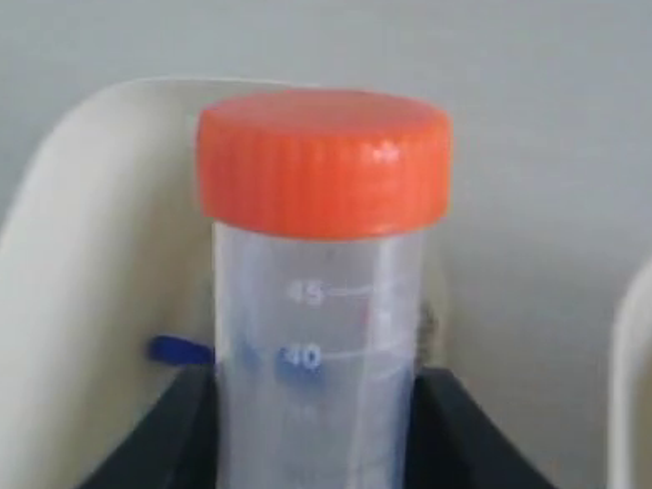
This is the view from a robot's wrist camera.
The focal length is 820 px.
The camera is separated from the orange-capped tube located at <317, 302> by 3.9 in.
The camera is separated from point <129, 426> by 17.2 in.
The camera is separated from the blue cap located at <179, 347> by 17.0 in.
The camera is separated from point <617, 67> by 17.4 in.
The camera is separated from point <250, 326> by 4.1 in.
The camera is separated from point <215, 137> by 3.9 in.
